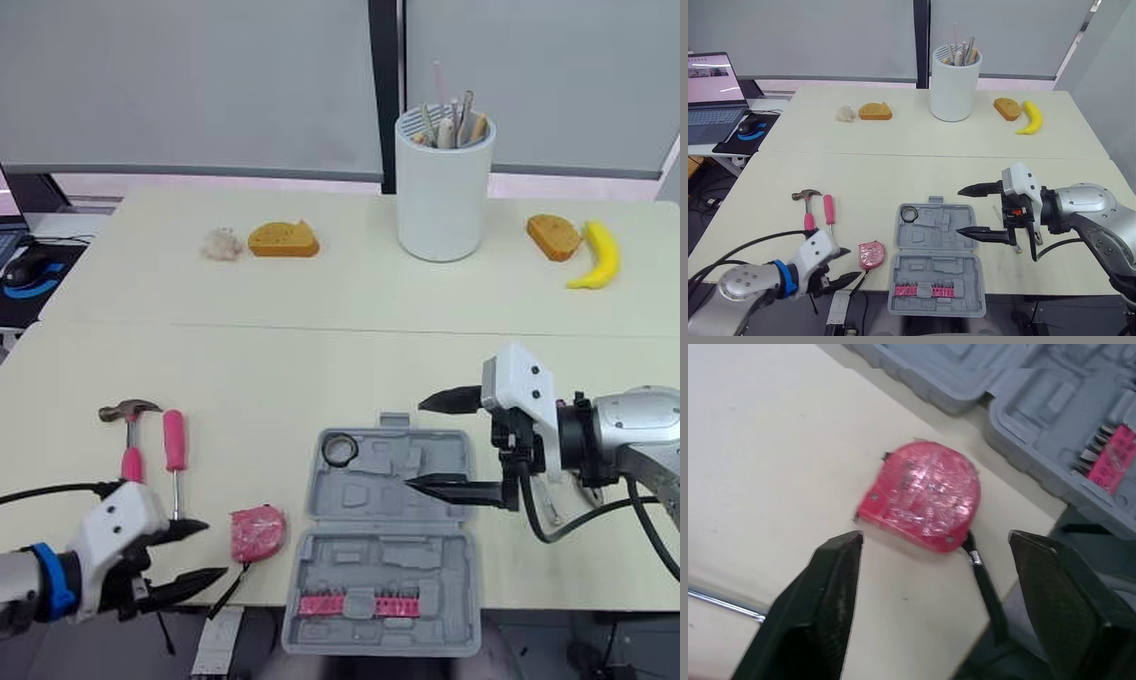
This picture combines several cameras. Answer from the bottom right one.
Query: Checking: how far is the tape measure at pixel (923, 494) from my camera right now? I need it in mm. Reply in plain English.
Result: Approximately 144 millimeters.
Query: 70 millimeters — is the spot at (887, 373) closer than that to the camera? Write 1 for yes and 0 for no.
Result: 0
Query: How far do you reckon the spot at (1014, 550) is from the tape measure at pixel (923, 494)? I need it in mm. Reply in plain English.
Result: The distance is about 58 millimeters.
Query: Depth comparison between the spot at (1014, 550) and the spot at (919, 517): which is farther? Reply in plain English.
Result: The spot at (919, 517), by depth.
